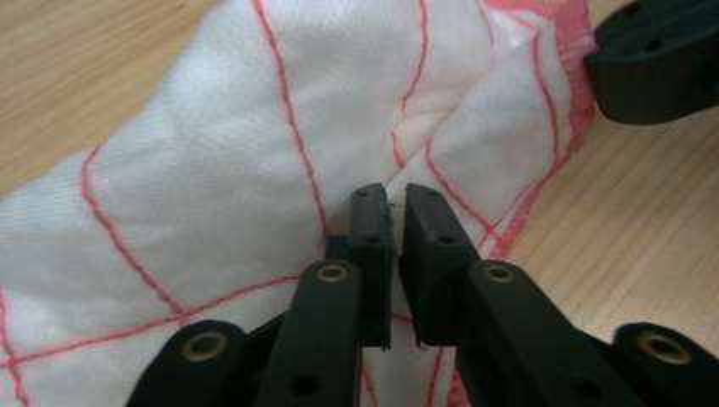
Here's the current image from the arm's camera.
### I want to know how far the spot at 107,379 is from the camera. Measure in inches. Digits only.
3.5

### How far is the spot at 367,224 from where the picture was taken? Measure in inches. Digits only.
3.2

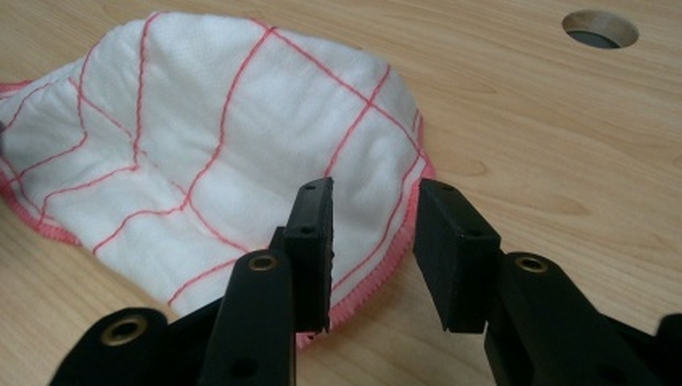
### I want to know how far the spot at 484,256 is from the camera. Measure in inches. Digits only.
2.9

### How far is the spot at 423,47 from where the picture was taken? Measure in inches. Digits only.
9.9

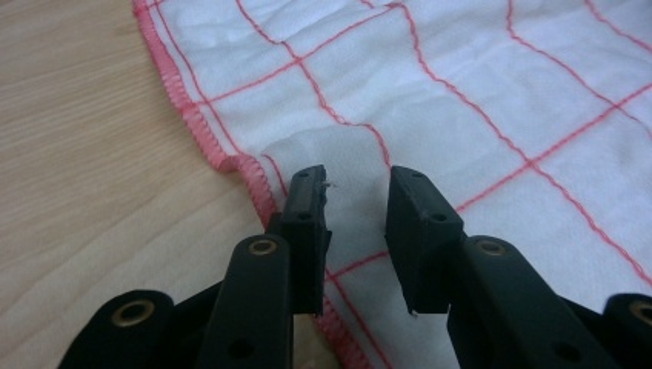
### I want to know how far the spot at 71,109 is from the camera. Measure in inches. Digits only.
5.4

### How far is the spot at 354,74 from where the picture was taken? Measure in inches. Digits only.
5.6

